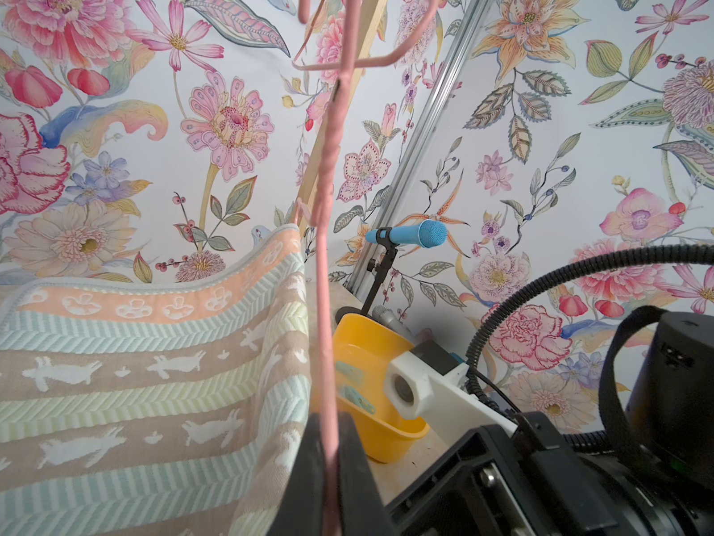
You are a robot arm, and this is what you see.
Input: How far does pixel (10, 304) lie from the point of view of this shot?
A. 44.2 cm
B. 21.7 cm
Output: B
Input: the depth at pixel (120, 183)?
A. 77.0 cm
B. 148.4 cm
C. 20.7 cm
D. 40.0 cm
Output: D
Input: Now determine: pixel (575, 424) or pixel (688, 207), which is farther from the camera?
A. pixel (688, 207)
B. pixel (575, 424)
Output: B
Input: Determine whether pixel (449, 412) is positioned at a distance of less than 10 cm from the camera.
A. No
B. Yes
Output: A
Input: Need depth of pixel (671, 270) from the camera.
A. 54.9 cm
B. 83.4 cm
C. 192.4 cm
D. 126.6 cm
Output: A
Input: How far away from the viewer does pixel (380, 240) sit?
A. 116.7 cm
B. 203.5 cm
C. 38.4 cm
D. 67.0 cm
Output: D
